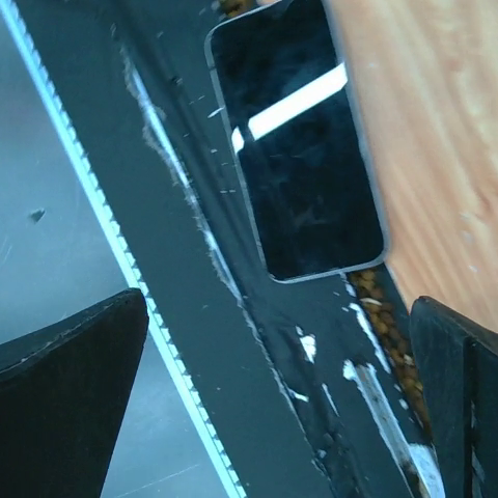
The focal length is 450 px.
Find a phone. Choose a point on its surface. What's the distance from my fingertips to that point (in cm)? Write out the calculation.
Where the fingertips would meet: at (276, 300), depth ≈ 14.9 cm
Phone: at (278, 72), depth ≈ 23.9 cm
Forward = object depth - fingertip depth = 23.9 - 14.9 = 9.0 cm
Right of the fingertips ≈ -0.3 cm
Down from the fingertips ≈ -11.2 cm
Distance = √(forward² + right² + down²) = √(9.0² + (-0.3)² + (-11.2)²) = 14.4 cm
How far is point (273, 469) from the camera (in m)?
0.270
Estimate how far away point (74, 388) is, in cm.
10.0
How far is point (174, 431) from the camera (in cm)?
28.6
